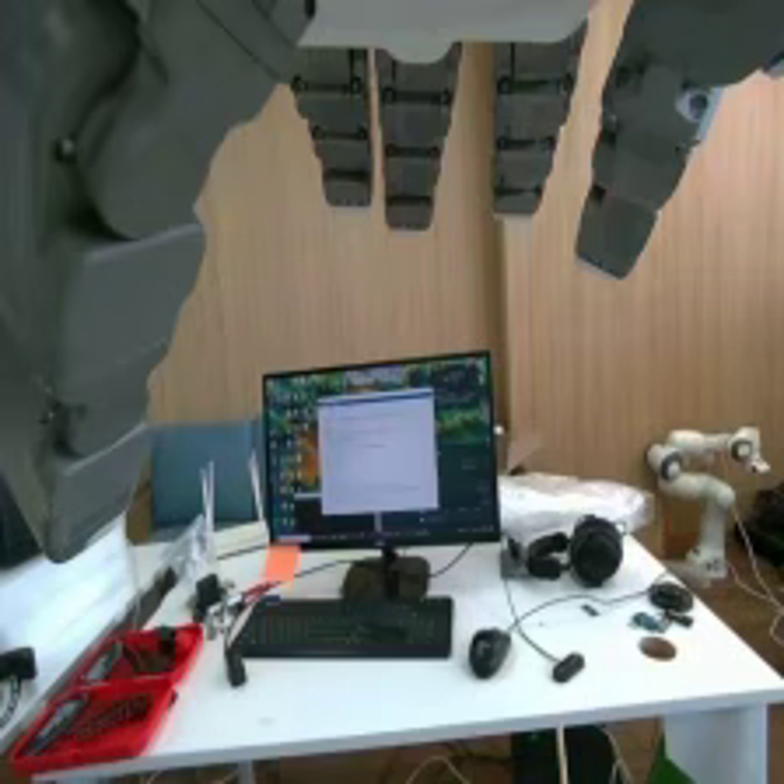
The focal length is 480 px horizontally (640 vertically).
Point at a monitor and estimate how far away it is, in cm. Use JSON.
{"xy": [386, 456], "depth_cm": 110.9}
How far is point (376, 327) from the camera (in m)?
2.86
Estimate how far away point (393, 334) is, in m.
2.87
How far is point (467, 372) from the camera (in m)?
1.09
